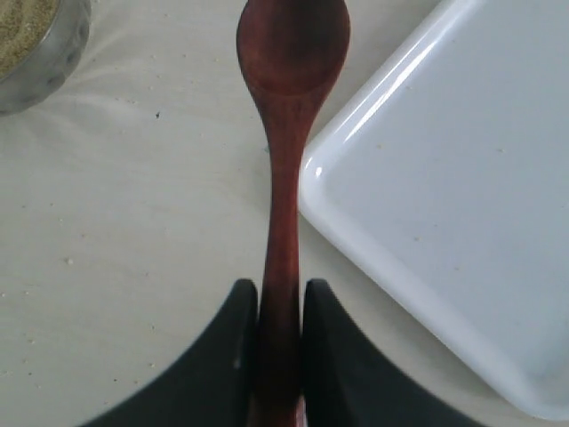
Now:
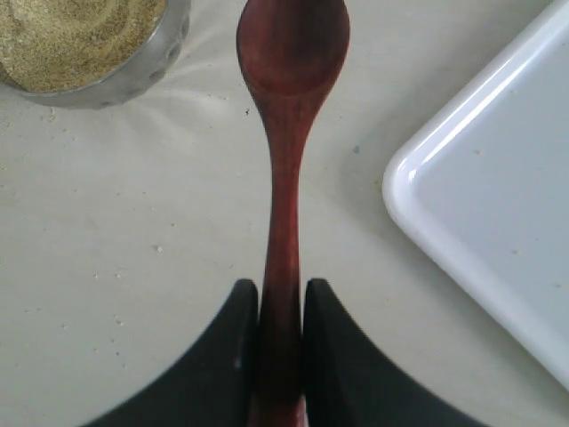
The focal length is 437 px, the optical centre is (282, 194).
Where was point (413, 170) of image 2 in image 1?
[320, 167]
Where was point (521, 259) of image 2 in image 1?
[423, 245]
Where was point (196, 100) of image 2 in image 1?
[104, 105]
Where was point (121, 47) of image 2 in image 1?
[15, 52]
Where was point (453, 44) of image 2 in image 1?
[355, 44]
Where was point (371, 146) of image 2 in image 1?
hidden
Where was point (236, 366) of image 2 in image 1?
on the gripper
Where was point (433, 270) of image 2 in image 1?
[344, 262]
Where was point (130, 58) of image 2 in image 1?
[21, 62]
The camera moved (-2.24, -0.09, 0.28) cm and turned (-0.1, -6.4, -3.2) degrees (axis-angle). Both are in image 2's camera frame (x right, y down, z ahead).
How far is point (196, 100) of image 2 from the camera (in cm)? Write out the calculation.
Same point in image 1: (104, 105)
Lens distortion: small
With the camera's turn undone = (104, 105) rotated by (0.1, 6.4, 3.2) degrees = (164, 99)
Disparity in x = 164 − 196 = -32 px
Pixels from centre = 164 − 282 = -118 px
Depth = (focal length × move right − pixels from centre × move ahead) ÷ disparity = (437 × (-2.24) − (-118) × 0.28) ÷ (-32) = (-978.88 − (-33.04)) ÷ (-32) = -945.84 ÷ (-32) = 29.6 cm
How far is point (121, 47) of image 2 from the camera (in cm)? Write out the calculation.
Same point in image 1: (15, 52)
Lens distortion: small
With the camera's turn undone = (15, 52) rotated by (0.1, 6.4, 3.2) degrees = (86, 47)
Disparity in x = 86 − 121 = -35 px
Pixels from centre = 86 − 282 = -196 px
Depth = (focal length × move right − pixels from centre × move ahead) ÷ disparity = (437 × (-2.24) − (-196) × 0.28) ÷ (-35) = (-978.88 − (-54.88)) ÷ (-35) = -924 ÷ (-35) = 26.4 cm
